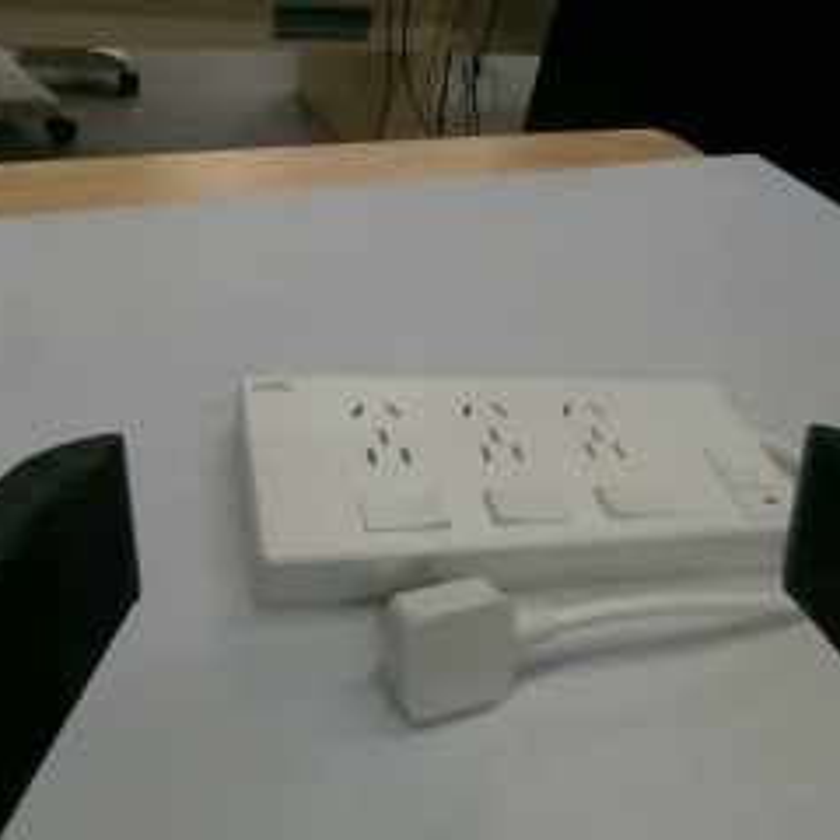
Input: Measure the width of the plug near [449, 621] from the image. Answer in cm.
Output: approx. 3.8 cm
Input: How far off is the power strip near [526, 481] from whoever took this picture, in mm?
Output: approx. 272 mm
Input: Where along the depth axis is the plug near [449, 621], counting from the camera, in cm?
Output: approx. 21.2 cm
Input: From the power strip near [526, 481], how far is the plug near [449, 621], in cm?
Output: approx. 7.7 cm
